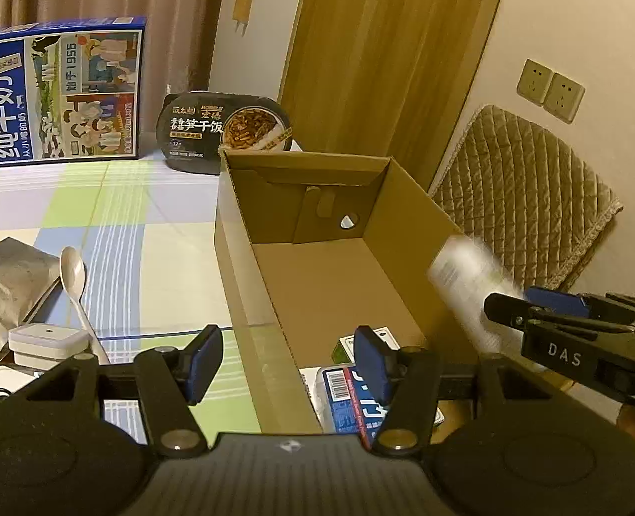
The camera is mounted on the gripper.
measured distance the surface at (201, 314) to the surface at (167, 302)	0.04 meters.
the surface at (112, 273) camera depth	0.37 meters.
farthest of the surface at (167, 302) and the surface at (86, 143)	The surface at (86, 143).
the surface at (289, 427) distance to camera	0.21 meters.
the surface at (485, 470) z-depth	0.05 meters.
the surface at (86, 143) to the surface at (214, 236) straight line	0.29 meters.
